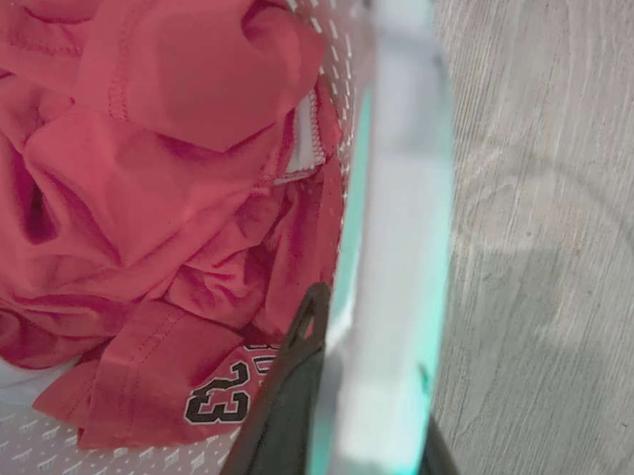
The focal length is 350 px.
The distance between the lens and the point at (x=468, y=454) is 21.4 cm.
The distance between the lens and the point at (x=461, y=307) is 20.5 cm.
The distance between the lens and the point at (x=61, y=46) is 15.1 cm.
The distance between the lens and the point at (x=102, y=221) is 16.7 cm.
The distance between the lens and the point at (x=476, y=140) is 19.3 cm.
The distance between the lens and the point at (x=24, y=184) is 17.2 cm.
